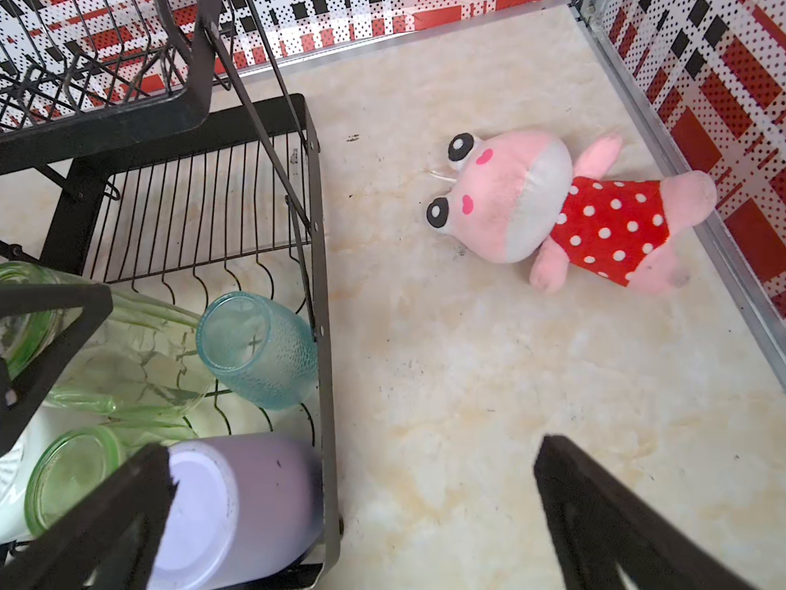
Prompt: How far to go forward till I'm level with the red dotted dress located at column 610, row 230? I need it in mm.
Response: About 219 mm.

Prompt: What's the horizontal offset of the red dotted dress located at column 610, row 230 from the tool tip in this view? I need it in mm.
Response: 203 mm to the right.

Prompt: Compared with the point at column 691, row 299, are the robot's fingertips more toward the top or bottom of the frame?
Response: Bottom.

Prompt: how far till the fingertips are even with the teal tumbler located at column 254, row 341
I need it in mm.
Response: About 145 mm.

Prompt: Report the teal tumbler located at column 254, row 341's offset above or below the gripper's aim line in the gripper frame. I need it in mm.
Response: 76 mm down.

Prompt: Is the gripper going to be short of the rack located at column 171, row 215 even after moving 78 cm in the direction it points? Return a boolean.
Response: False

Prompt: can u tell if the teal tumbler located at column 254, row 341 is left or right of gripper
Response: Left.

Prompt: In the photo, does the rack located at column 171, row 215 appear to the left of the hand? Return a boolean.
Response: True

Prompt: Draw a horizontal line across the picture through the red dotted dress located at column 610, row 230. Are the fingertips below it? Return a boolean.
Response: True.

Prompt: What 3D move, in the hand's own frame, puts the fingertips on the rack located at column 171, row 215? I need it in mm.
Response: 217 mm to the left, 74 mm down, 361 mm forward.

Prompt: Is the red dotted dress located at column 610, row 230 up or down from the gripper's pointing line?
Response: Down.

